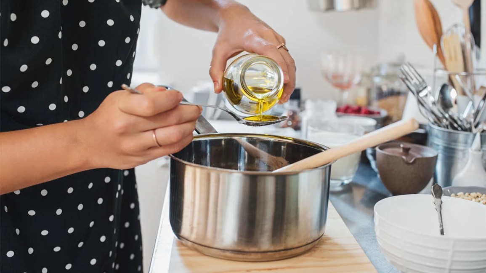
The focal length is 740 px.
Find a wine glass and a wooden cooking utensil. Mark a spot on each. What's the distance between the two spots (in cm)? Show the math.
Wine glass: pixel (342, 71), depth ≈ 186.7 cm
Wooden cooking utensil: pixel (355, 146), depth ≈ 76.4 cm
Difference in the image plane ≈ 21.9 cm
Depth difference = 186.7 − 76.4 = 110.3 cm
Distance = √(difference in the image plane² + depth difference²) = √(21.9² + 110.3²) = 112.5 cm
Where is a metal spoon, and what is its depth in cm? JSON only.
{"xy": [228, 111], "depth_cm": 80.5}
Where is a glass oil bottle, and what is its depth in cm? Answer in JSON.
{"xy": [253, 85], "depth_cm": 90.3}
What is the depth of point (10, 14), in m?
0.792
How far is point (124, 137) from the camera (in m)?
0.706
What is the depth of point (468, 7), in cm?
124.3
